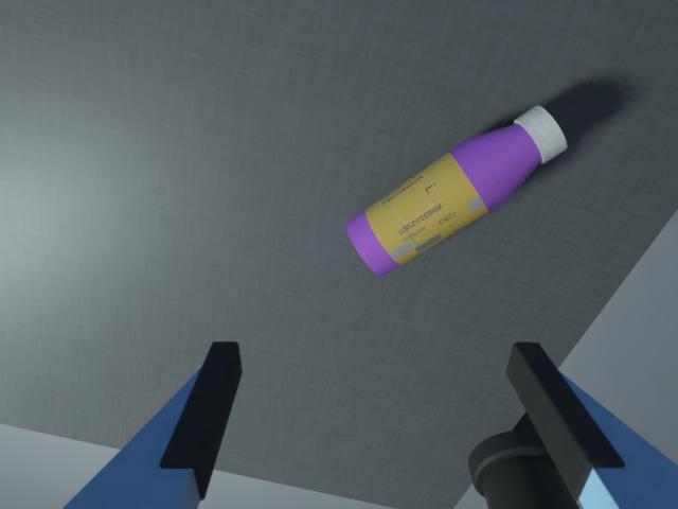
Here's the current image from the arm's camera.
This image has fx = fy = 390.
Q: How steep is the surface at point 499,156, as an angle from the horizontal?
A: Around 35 deg.
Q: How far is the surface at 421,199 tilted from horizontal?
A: Around 40 deg.
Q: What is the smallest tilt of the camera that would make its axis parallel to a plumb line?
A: Around 28 deg.
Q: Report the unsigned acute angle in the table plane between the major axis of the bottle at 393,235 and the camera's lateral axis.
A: Around 38 deg.
